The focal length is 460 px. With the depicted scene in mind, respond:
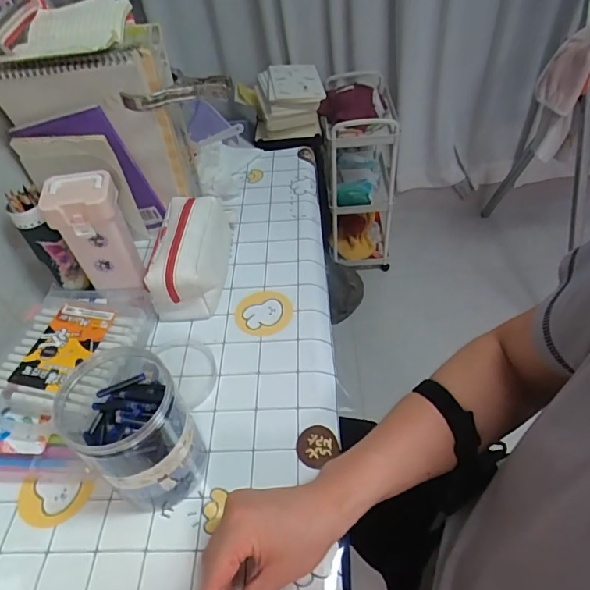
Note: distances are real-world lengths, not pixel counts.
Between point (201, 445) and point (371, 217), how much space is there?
1436mm

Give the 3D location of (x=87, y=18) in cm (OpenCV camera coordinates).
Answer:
(-26.4, -35.2, 58.3)

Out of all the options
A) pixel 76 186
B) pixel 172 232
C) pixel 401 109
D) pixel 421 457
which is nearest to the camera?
pixel 421 457

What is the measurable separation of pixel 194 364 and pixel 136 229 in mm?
286

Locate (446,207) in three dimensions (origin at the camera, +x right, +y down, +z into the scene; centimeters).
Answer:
(64.8, -37.1, 195.5)

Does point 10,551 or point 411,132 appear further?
point 411,132

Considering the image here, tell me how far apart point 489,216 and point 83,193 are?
1772 mm

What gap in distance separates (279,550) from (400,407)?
0.580 ft

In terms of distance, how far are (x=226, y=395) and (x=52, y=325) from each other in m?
0.241

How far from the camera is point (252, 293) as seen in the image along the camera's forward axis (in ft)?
2.198

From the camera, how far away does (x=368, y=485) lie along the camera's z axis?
1.314ft

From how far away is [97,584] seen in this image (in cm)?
42.9

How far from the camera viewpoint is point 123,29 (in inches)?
23.60

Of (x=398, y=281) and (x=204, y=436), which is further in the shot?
(x=398, y=281)

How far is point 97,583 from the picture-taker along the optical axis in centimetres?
42.9

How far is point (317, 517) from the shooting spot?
0.382 meters

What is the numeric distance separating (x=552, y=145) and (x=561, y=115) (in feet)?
0.334

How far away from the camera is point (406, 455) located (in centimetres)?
41.5

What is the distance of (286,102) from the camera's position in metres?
1.301

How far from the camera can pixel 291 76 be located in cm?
140.2

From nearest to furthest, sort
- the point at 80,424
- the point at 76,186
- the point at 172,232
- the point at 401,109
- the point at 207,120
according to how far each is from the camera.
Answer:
the point at 80,424 < the point at 76,186 < the point at 172,232 < the point at 207,120 < the point at 401,109

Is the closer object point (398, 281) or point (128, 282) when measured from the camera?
point (128, 282)

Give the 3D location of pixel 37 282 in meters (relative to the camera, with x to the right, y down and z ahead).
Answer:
(-0.380, -0.018, 0.676)
